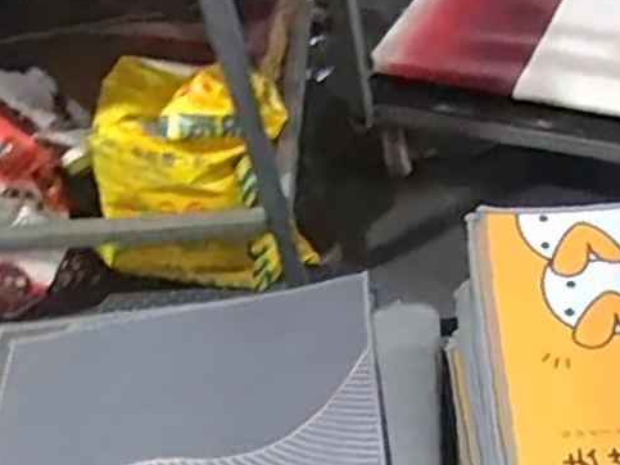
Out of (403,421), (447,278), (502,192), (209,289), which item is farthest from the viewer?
(502,192)

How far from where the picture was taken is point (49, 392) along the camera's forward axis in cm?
127.4

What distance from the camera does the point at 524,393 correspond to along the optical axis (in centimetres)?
84.7

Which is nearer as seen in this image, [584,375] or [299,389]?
[584,375]

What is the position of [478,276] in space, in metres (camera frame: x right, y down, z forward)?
(0.209, 0.055, 0.996)

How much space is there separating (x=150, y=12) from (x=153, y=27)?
38 millimetres

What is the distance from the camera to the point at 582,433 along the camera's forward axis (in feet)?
2.657

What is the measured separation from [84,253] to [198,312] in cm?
60.9

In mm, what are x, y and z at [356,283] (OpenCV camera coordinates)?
(76, 83, 1314)

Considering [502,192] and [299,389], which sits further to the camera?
[502,192]

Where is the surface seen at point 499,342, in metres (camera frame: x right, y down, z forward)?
(0.219, 0.126, 0.912)

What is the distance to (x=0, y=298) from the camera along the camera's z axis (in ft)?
6.012

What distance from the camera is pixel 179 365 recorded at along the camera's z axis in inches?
51.63

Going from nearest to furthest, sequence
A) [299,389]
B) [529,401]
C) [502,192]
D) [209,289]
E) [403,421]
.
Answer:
[529,401] → [403,421] → [299,389] → [209,289] → [502,192]

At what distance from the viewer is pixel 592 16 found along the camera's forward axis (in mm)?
1691

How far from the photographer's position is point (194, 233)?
174.7 cm

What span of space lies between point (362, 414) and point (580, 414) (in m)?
0.364

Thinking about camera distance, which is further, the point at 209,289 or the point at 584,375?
the point at 209,289

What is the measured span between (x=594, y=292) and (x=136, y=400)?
73.1 cm

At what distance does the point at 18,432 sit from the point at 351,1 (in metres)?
0.968

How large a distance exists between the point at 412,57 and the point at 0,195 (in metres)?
1.049

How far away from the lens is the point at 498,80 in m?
1.885

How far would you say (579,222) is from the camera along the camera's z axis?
3.317 feet
